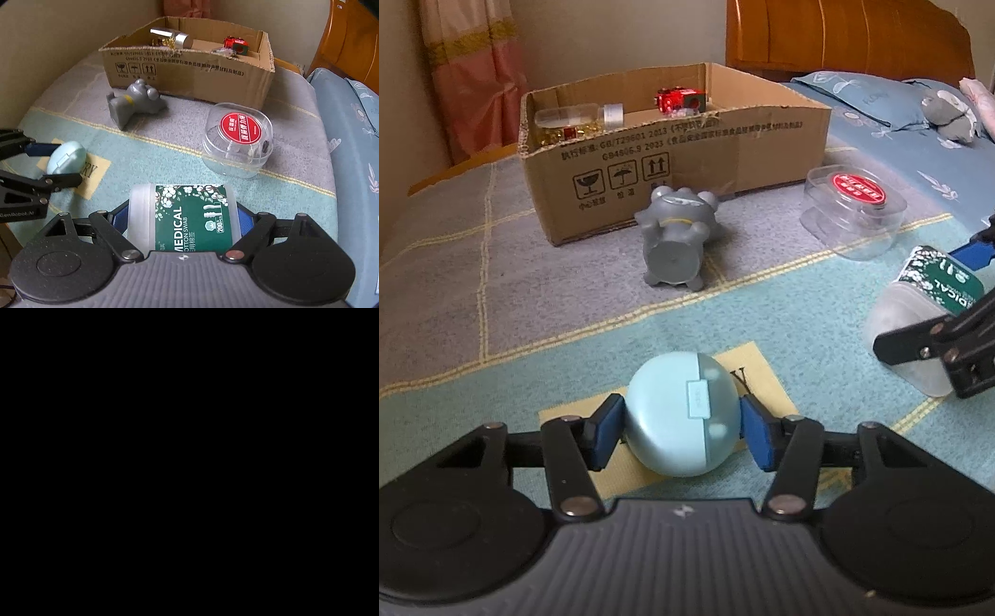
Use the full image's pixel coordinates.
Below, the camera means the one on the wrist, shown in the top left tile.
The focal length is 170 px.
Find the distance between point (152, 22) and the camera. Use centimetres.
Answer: 29.8
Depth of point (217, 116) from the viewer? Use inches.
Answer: 7.2
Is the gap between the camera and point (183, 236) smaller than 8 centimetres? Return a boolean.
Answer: False
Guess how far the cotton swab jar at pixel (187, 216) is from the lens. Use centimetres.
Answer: 11.2
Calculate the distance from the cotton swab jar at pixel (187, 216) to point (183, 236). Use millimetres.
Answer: 14
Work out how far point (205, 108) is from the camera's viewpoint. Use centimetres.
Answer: 24.2
